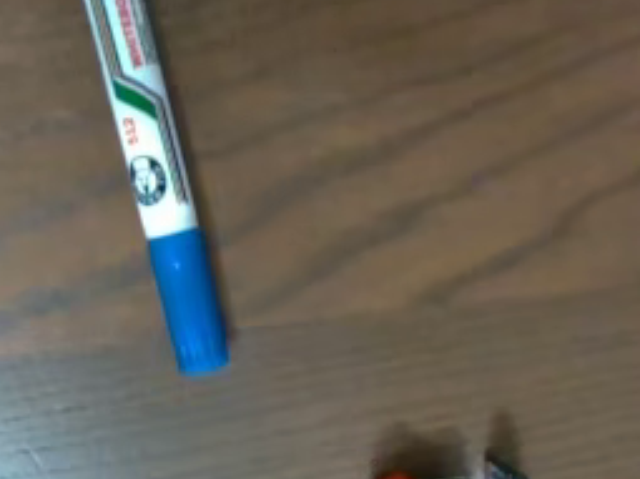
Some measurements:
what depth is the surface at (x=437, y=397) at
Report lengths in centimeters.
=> 25 centimeters.
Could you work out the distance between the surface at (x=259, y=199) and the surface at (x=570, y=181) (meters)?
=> 0.09 meters.
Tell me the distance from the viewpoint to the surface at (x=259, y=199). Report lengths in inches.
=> 9 inches.
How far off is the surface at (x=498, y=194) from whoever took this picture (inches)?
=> 10 inches.
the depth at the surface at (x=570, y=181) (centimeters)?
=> 25 centimeters.
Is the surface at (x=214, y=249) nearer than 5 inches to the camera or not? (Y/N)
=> N.
